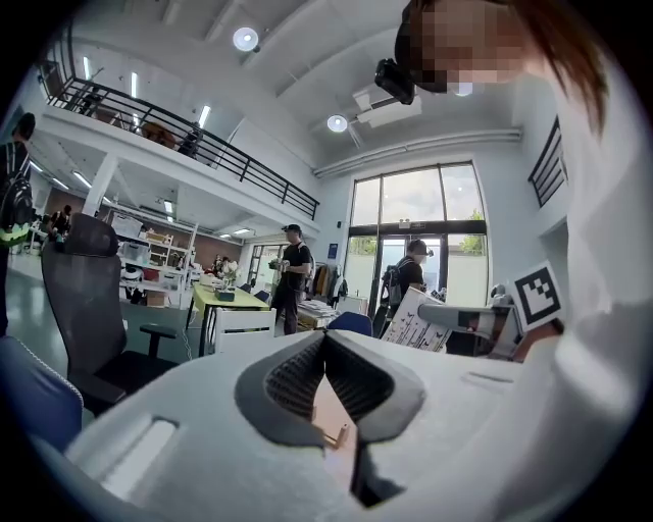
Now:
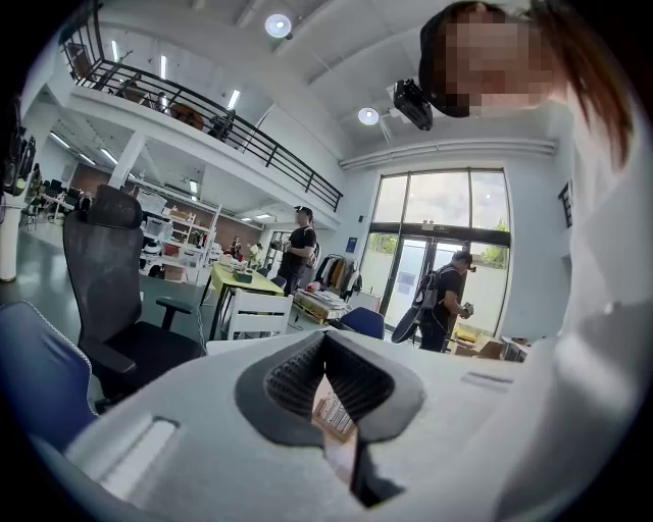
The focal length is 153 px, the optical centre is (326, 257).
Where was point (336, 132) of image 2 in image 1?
[307, 141]
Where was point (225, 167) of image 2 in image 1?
[199, 185]
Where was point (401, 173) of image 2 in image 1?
[374, 176]
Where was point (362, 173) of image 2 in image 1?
[336, 180]
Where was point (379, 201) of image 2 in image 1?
[355, 205]
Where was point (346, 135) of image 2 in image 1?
[317, 143]
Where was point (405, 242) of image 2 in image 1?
[385, 242]
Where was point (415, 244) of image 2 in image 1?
[395, 242]
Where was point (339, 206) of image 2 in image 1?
[316, 214]
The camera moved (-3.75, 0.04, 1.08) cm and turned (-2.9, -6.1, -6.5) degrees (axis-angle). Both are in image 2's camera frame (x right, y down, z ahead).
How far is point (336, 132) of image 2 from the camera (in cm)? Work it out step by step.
Match in image 1: (307, 141)
Lens distortion: too large to triangulate
Depth ≈ 434.4 cm
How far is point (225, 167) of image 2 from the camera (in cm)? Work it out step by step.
Match in image 1: (199, 185)
Lens distortion: too large to triangulate
Depth ≈ 240.4 cm
